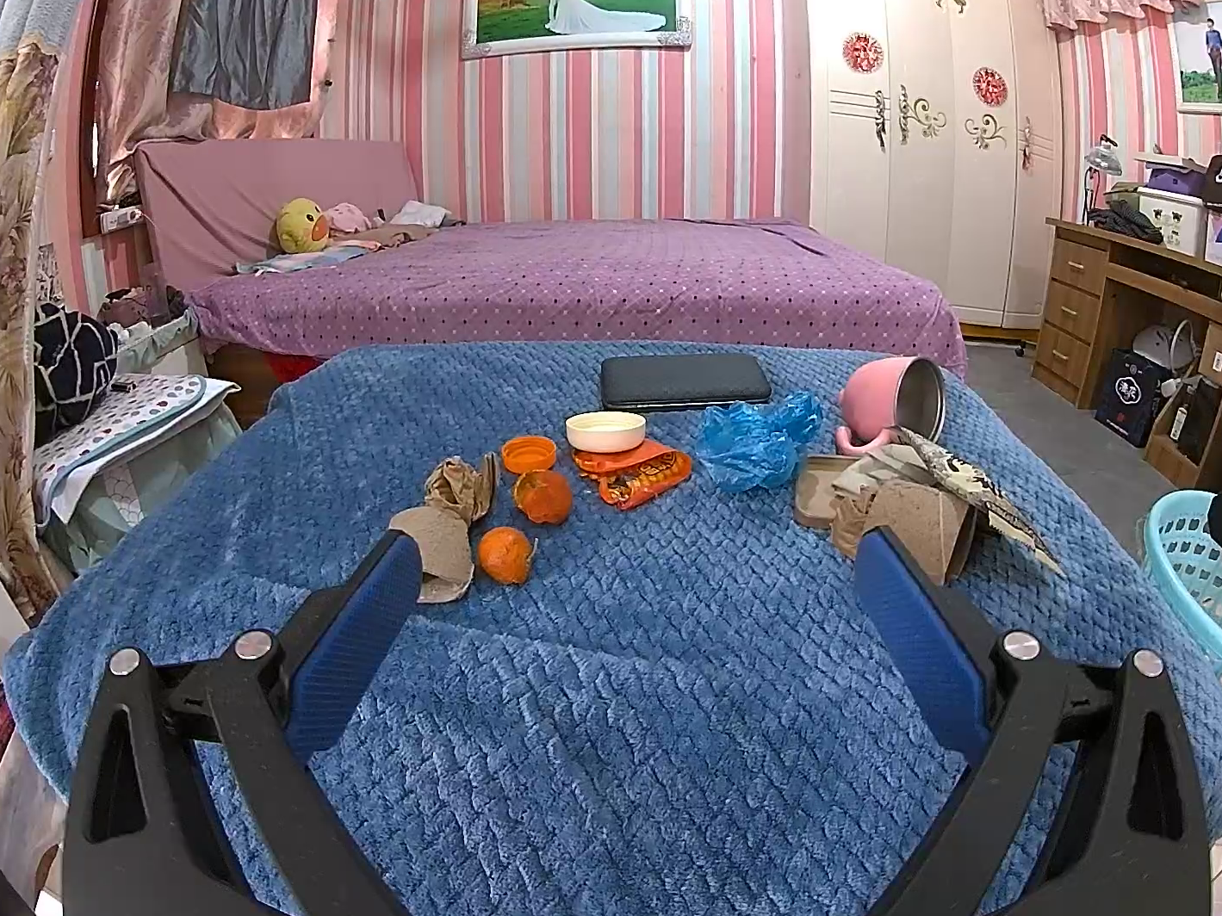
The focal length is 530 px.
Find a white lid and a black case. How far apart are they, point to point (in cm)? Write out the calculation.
White lid: pixel (606, 431), depth ≈ 38.6 cm
Black case: pixel (682, 380), depth ≈ 48.8 cm
Gap in the image plane ≈ 7.5 cm
Depth gap = 48.8 - 38.6 = 10.2 cm
Total distance = √(gap in the image plane² + depth gap²) = √(7.5² + 10.2²) = 12.7 cm
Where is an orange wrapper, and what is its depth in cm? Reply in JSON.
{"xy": [640, 477], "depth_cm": 35.9}
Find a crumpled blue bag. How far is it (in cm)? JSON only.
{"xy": [752, 441], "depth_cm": 32.9}
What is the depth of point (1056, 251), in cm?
174.2
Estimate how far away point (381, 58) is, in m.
2.438
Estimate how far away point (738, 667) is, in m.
0.214
